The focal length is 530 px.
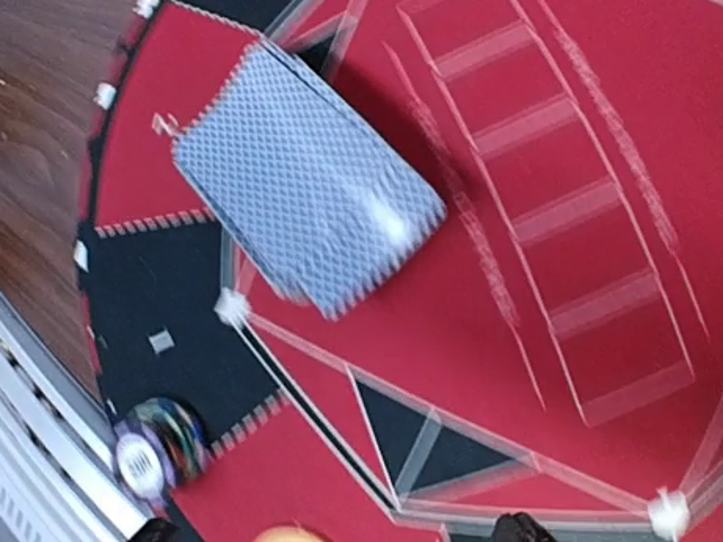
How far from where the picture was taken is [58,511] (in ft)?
0.870

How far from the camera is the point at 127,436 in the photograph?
0.221 metres

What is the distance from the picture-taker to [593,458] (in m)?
0.179

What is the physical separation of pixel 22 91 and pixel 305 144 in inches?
10.09

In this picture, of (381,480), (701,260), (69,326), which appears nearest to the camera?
(701,260)

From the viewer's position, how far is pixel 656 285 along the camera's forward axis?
17.6 centimetres

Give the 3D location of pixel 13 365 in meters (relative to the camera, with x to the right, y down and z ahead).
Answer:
(-0.227, 0.064, 0.294)

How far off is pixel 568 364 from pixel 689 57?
131mm

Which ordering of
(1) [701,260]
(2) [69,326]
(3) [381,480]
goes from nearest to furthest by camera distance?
(1) [701,260] < (3) [381,480] < (2) [69,326]

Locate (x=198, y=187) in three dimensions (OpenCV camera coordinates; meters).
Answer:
(-0.068, -0.035, 0.215)

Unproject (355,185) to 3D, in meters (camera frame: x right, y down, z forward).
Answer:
(-0.002, -0.031, 0.192)

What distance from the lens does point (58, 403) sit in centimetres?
27.3

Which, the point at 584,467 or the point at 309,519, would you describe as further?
the point at 309,519

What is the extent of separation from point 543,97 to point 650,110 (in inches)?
1.70

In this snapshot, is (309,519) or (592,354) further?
(309,519)

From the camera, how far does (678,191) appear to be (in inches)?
6.88

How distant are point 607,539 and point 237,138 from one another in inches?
8.56

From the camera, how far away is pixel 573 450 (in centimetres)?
18.1

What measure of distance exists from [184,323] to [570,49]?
20.9cm

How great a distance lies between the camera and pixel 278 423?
0.222m

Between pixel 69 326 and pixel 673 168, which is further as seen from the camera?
pixel 69 326

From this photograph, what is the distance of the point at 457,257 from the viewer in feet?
0.663
